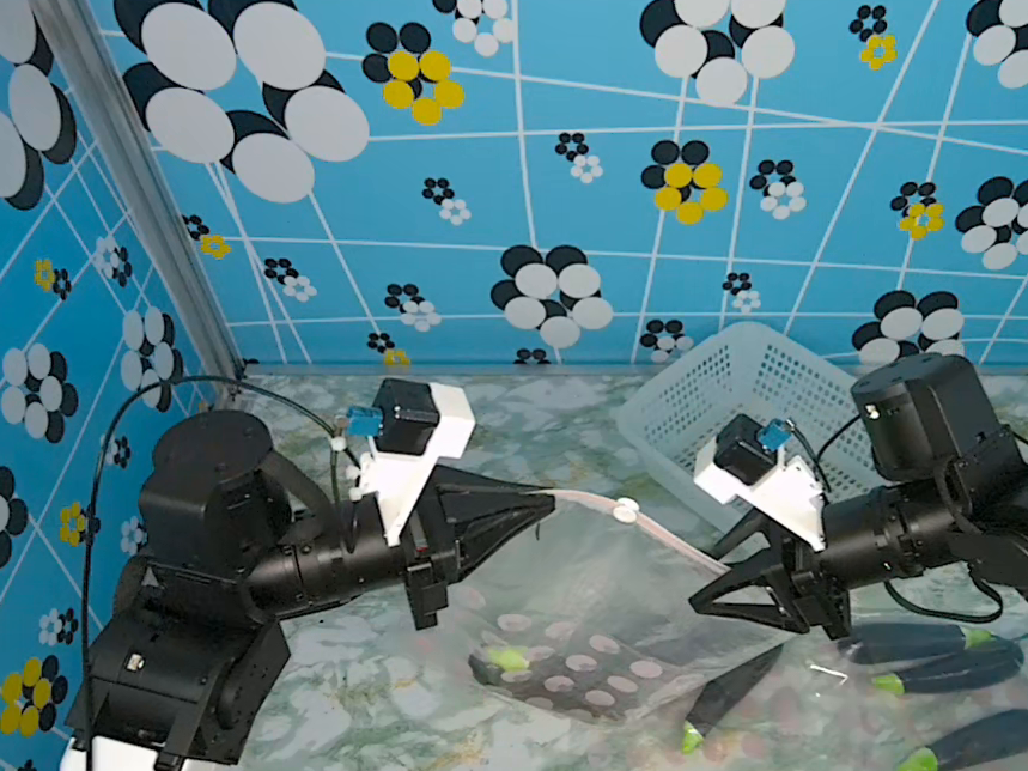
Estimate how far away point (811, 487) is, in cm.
55.0
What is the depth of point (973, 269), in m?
1.13
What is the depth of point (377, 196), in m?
1.06
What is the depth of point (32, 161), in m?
0.85
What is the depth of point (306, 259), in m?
1.13
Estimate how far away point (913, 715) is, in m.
0.91
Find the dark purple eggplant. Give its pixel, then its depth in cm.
(977, 671), 91.0 cm
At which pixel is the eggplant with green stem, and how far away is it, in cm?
(1009, 730), 88.9 cm
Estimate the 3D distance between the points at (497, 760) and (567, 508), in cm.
42.5
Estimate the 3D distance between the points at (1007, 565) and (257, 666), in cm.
39.2
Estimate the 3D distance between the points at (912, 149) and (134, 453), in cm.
97.1
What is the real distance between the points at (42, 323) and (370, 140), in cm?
39.3
